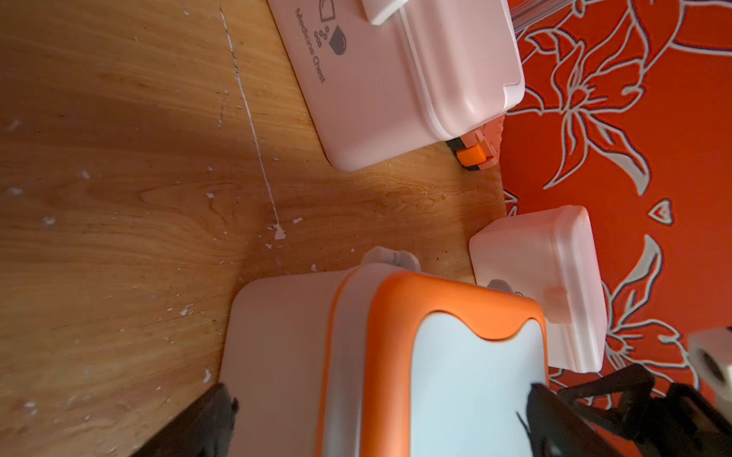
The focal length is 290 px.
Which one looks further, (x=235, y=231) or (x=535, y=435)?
(x=235, y=231)

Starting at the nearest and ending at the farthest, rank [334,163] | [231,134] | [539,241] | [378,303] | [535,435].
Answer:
[535,435]
[378,303]
[231,134]
[334,163]
[539,241]

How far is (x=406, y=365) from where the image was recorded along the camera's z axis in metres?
0.111

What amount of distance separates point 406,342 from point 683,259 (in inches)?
26.47

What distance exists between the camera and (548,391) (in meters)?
0.084

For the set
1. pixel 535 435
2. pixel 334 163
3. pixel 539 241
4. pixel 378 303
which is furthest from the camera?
pixel 539 241

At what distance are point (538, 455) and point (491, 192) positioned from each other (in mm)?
559

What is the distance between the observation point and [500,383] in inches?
6.33

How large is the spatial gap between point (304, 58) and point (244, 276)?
0.594 feet

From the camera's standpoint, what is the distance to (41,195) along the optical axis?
0.528ft

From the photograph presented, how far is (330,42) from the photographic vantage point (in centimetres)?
23.7

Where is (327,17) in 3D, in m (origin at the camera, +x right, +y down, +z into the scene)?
(-0.029, -0.152, 0.230)

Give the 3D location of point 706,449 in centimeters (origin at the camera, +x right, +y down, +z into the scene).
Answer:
(26.2, 16.0, 21.0)

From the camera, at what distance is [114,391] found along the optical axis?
0.557ft

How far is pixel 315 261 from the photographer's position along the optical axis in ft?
0.896

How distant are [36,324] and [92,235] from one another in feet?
0.151

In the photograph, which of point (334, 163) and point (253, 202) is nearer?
point (253, 202)

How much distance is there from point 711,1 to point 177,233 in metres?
0.809

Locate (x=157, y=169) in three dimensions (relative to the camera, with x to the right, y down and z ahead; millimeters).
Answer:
(-134, -35, 198)

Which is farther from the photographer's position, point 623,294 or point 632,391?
point 623,294

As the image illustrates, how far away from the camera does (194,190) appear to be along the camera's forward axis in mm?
212

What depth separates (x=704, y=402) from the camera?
0.716 ft

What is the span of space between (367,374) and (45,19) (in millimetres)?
243
